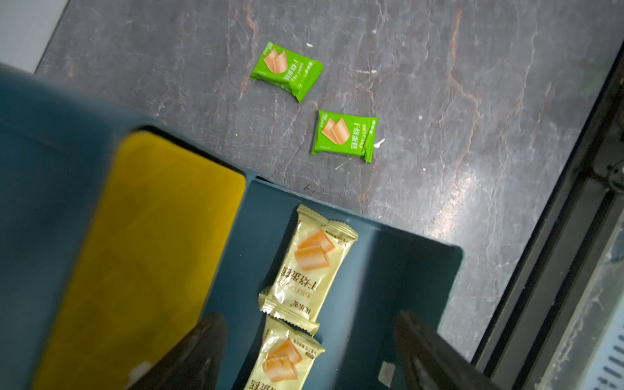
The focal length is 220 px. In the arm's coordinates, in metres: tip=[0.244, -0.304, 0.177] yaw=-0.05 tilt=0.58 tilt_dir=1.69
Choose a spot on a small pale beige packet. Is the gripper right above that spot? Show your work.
Small pale beige packet: pixel (289, 350)
Where the gripper would land: (321, 277)
Gap right in the picture ≈ -0.025 m
Gap up in the picture ≈ -0.052 m
Picture right, in the arm's axes = (cos(yaw), sin(yaw)) = (cos(-0.05), sin(-0.05)) = (0.999, -0.050)
Picture up, in the arm's axes = (-sin(yaw), cos(yaw)) = (0.050, 0.999)
Move = gap right * picture right + gap up * picture up = -0.025 * (0.999, -0.050) + (-0.052) * (0.050, 0.999) = (-0.028, -0.051) m
Goal = tip + move = (0.244, -0.304) + (-0.028, -0.051) = (0.216, -0.355) m
Length of the move = sqrt((-0.028)^2 + (-0.051)^2) = 0.058 m
Lined up (within 0.02 m)? 0.058 >= 0.02, so no
